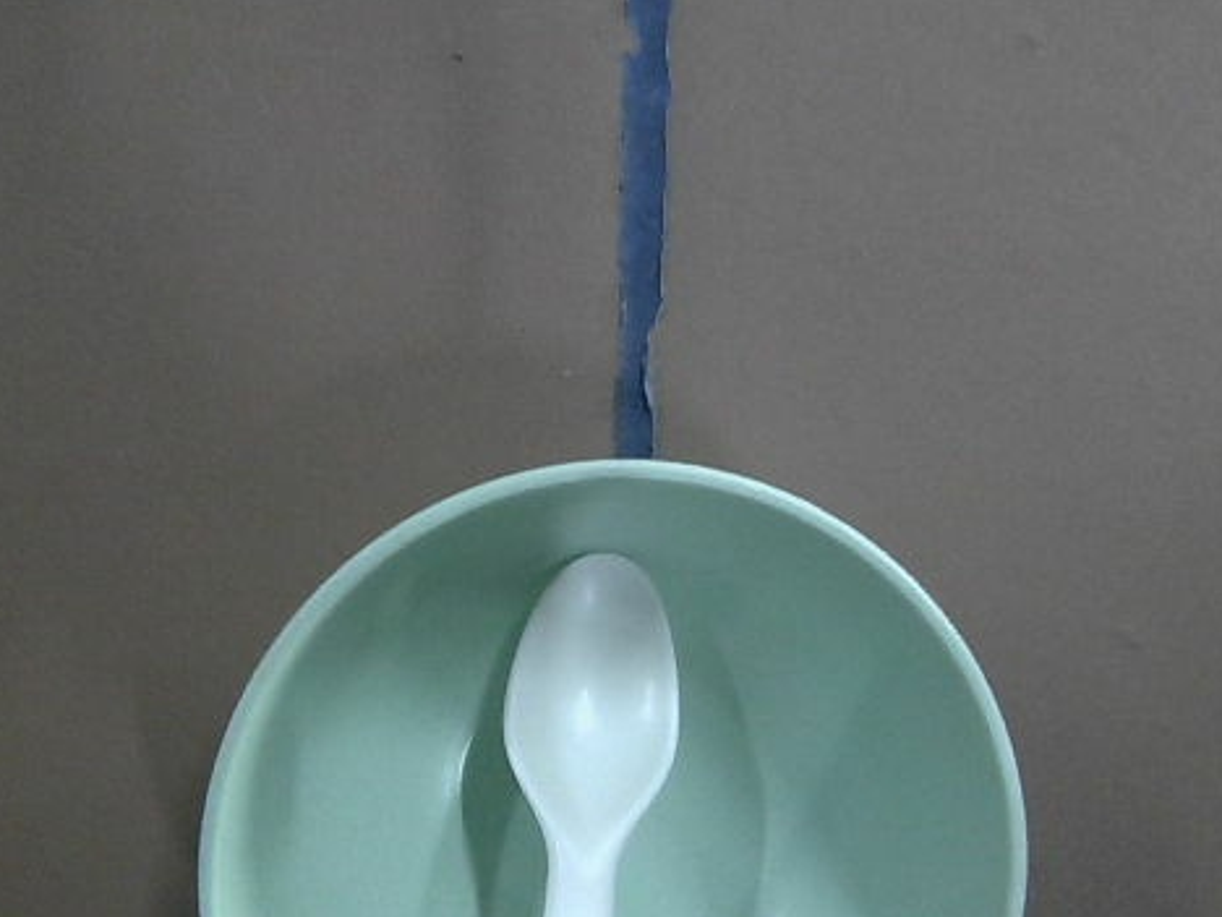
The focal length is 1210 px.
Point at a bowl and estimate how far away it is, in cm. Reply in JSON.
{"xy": [823, 868], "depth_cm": 24.4}
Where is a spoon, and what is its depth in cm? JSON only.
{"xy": [594, 677], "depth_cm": 23.7}
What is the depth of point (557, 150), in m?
0.25
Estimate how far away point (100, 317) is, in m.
0.25
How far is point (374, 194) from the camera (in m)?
0.25
